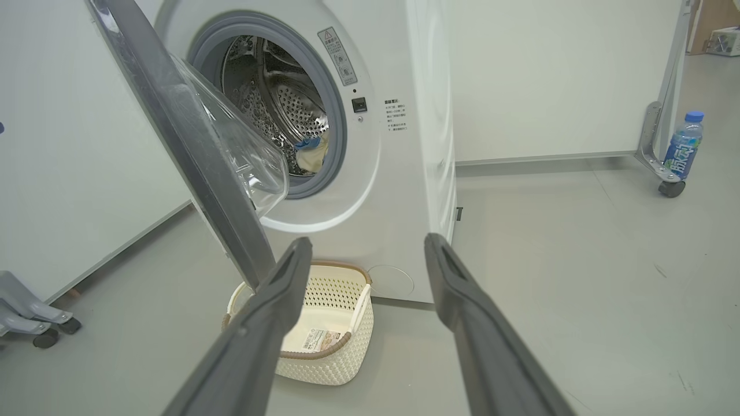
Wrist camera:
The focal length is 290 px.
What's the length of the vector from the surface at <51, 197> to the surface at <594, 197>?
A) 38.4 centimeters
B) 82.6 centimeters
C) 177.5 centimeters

C) 177.5 centimeters

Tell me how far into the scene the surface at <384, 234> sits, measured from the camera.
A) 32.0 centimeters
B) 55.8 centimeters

B) 55.8 centimeters

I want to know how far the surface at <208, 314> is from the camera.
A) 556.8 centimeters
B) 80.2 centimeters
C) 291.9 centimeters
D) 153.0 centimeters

B) 80.2 centimeters

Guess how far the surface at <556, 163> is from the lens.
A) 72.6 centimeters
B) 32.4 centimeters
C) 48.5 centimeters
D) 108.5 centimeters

D) 108.5 centimeters

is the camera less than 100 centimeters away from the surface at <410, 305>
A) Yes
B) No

A) Yes

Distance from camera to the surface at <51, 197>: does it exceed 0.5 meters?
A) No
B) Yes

B) Yes

